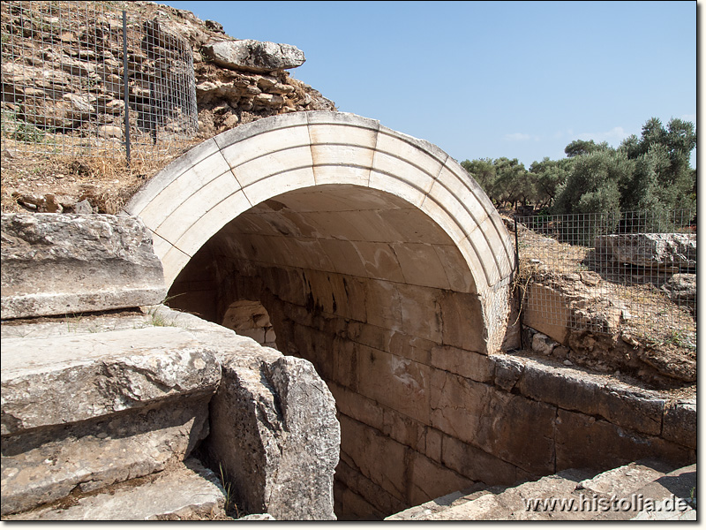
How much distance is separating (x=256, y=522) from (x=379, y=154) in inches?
138

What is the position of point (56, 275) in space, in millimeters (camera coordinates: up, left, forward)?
(-46, 1356, 2312)

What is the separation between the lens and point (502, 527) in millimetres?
2520

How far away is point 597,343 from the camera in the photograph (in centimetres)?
496

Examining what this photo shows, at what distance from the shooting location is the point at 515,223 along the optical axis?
5.79m

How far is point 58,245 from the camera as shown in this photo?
89.7 inches

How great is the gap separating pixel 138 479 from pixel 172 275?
6.31 feet

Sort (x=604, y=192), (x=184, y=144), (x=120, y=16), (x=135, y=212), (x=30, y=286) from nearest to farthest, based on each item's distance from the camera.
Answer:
(x=30, y=286) → (x=135, y=212) → (x=184, y=144) → (x=120, y=16) → (x=604, y=192)

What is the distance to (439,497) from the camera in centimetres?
520

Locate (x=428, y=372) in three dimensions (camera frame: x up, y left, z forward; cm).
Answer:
(-124, -87, 583)

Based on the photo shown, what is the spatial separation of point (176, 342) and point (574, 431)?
12.8 feet

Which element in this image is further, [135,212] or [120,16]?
[120,16]

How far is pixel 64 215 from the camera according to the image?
7.58ft

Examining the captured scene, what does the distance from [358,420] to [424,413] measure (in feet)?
4.03

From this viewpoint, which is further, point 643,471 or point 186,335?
point 643,471

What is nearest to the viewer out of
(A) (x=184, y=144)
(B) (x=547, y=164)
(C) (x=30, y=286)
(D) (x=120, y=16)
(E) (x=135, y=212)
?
(C) (x=30, y=286)

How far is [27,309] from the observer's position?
2246mm

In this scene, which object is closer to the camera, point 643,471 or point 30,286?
point 30,286

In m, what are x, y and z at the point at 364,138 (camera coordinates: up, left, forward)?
(1.15, -0.10, 4.57)

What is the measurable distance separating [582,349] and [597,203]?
24.9ft

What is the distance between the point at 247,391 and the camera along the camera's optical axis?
77.5 inches

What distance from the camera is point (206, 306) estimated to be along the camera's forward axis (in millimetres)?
10055

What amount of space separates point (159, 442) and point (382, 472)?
4.95 m
